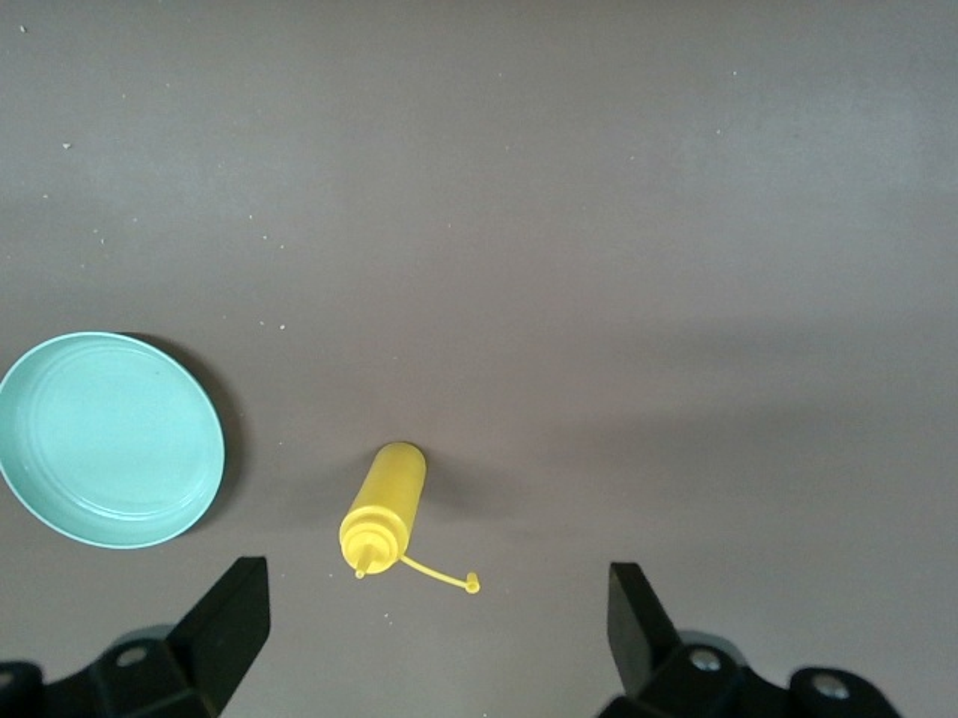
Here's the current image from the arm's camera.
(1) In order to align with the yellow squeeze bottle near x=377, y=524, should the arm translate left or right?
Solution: Pretty sure it's left.
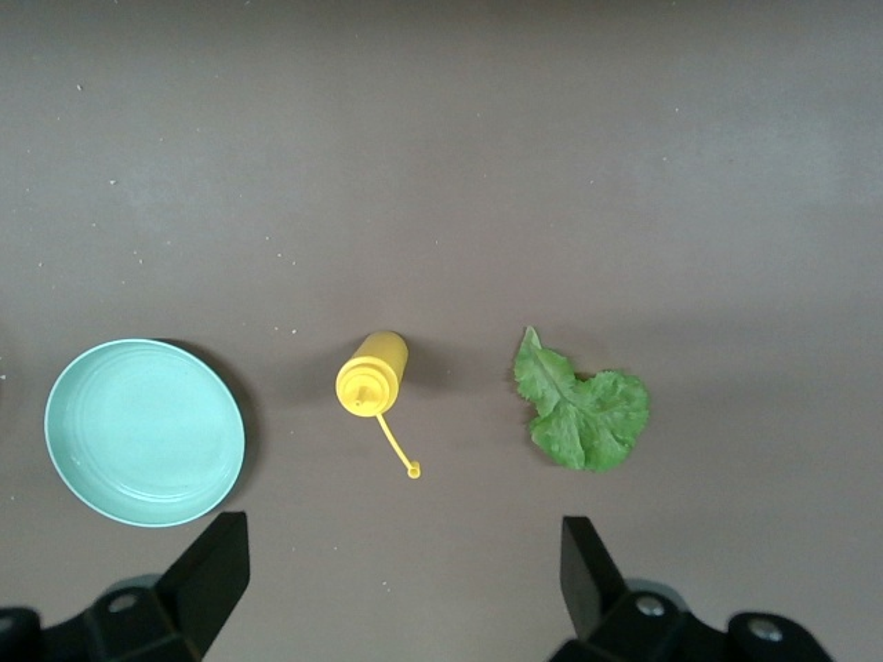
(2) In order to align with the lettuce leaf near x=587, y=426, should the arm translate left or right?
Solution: Pretty sure it's right.
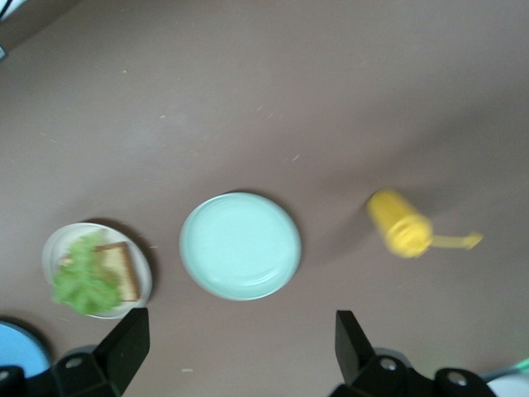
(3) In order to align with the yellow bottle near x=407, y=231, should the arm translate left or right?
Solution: Pretty sure it's right.
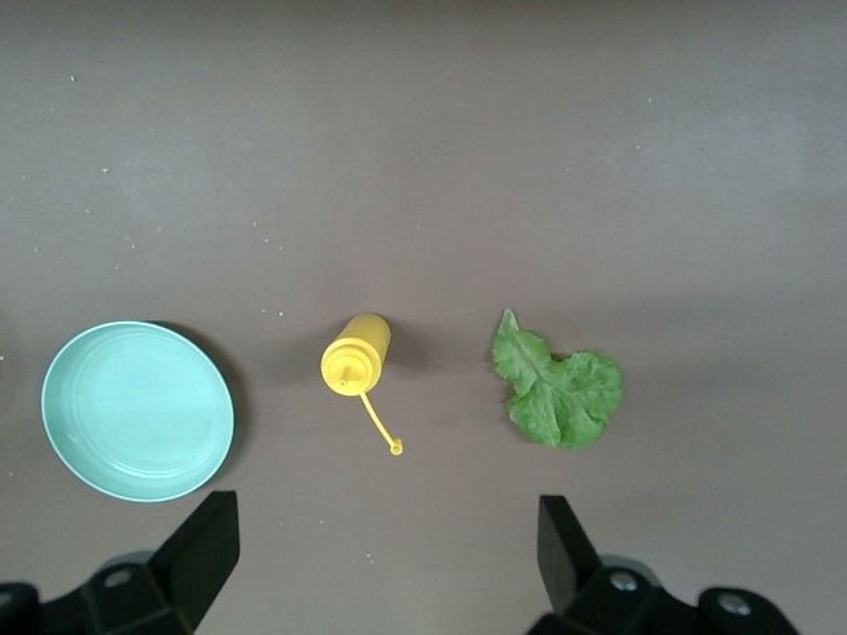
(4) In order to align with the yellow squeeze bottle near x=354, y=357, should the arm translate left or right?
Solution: Pretty sure it's left.
